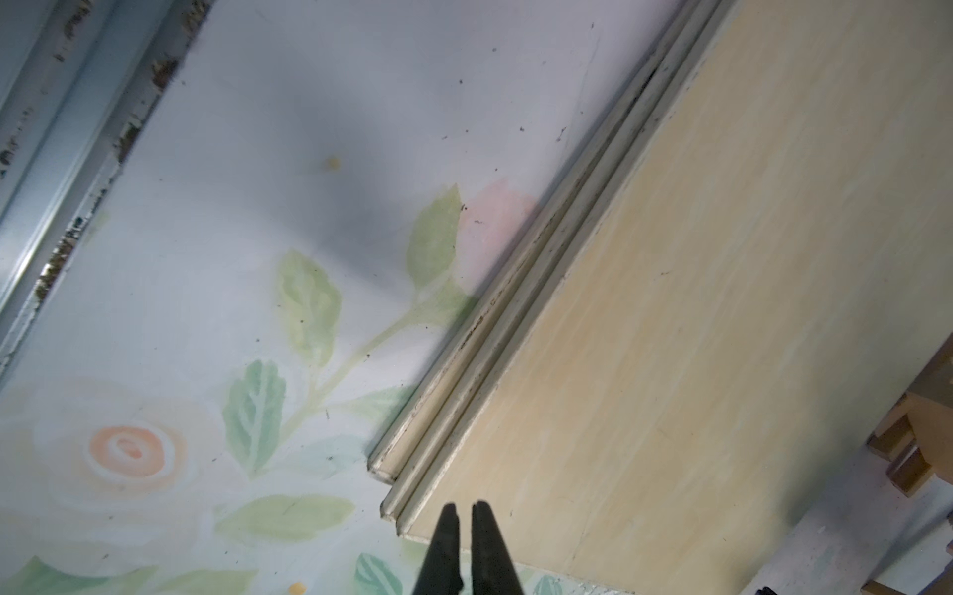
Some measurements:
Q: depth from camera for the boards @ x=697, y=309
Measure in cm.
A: 16.8 centimetres
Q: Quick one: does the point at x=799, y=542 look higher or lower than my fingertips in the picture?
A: lower
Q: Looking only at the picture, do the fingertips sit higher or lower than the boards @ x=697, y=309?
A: lower
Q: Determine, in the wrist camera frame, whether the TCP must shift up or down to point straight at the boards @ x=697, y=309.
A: up
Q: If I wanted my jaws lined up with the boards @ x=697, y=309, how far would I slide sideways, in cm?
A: right by 11.7 centimetres
